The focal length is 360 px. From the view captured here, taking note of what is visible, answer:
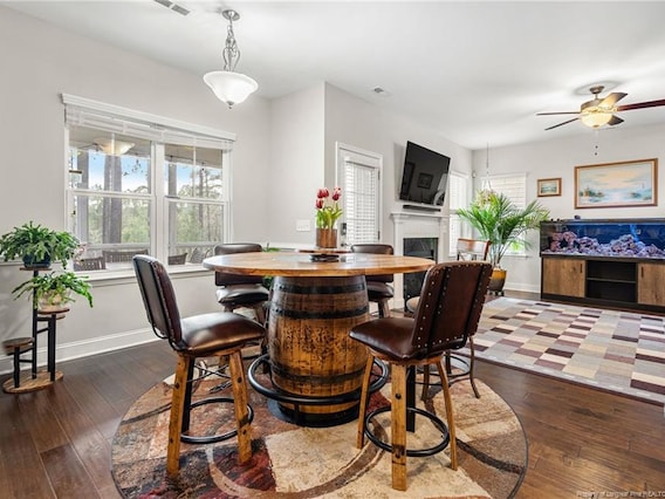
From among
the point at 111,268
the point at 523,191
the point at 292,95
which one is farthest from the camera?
the point at 523,191

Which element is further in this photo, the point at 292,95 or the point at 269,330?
the point at 292,95

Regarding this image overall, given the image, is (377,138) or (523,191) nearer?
(377,138)

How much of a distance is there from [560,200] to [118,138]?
22.0ft

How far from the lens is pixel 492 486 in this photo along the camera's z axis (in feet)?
4.91

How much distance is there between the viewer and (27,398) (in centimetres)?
223

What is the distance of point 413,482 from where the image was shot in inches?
59.7

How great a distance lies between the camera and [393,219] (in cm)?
499

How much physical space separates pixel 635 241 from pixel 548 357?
3774 millimetres

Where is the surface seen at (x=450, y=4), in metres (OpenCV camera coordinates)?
(0.84, -1.76, 2.59)

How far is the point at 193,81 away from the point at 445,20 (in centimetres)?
247

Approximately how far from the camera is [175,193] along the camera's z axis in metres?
3.66

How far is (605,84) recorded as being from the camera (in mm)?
3978

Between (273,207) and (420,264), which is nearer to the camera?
(420,264)

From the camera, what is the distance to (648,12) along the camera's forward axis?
2692mm

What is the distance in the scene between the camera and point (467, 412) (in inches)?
83.1

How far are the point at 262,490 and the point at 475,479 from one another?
0.90 m

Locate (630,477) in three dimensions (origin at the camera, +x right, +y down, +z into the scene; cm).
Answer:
(130, 100, 159)

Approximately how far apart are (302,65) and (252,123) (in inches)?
40.1

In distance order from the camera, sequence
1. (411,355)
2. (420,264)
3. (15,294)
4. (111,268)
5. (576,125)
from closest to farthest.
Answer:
(411,355) → (420,264) → (15,294) → (111,268) → (576,125)

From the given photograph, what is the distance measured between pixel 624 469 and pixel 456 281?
4.02ft

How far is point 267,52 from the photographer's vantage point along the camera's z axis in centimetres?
326

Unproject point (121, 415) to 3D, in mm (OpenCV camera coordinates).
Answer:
(-1211, 949, 2041)
